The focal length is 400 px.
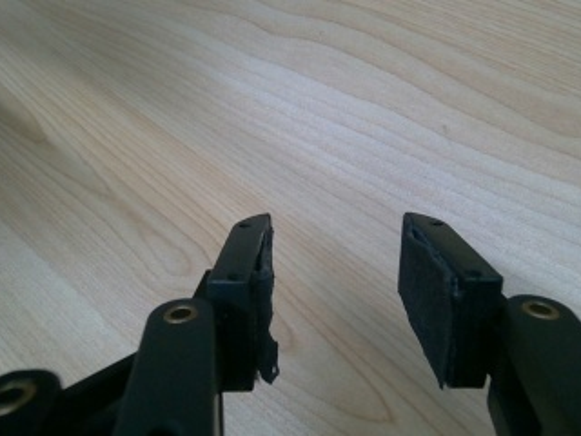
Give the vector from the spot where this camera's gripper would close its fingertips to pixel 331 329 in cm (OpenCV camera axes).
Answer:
(0.2, 3.1, 2.7)

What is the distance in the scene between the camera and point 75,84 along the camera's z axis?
7.97 inches

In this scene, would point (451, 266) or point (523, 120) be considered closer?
point (451, 266)

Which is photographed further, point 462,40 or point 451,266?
point 462,40

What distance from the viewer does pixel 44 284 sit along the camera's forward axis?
16.5cm

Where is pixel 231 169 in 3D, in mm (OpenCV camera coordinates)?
(-25, -20, 169)

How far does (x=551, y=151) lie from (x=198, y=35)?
169mm

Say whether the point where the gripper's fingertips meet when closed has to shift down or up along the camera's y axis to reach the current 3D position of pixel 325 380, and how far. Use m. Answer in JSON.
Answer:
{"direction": "down", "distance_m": 0.047}

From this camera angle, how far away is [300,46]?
7.32 inches

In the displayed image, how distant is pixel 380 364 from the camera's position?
13.2cm

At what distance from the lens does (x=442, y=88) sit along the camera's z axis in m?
0.165

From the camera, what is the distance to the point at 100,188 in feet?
0.581

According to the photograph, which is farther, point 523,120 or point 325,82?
point 325,82

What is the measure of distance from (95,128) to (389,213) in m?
0.143

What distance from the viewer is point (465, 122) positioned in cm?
15.7

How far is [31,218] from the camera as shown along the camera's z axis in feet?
0.583

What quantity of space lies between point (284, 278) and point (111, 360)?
0.071m

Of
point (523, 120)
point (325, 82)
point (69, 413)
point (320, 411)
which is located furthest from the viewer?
point (325, 82)

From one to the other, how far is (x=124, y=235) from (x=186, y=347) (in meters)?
0.118

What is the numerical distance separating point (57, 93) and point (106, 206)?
0.076 meters

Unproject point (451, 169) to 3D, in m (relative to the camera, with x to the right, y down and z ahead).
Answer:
(0.063, -0.019, 0.152)

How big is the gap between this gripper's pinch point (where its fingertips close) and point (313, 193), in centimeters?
5.0

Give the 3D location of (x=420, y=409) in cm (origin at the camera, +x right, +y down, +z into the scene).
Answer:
(4.2, 6.2, 12.6)

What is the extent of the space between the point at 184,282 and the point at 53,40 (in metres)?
0.163

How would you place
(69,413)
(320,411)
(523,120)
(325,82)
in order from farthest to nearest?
(325,82)
(523,120)
(320,411)
(69,413)

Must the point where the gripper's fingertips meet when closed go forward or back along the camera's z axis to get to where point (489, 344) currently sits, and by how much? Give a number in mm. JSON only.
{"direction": "back", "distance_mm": 40}

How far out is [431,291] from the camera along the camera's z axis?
0.081 meters
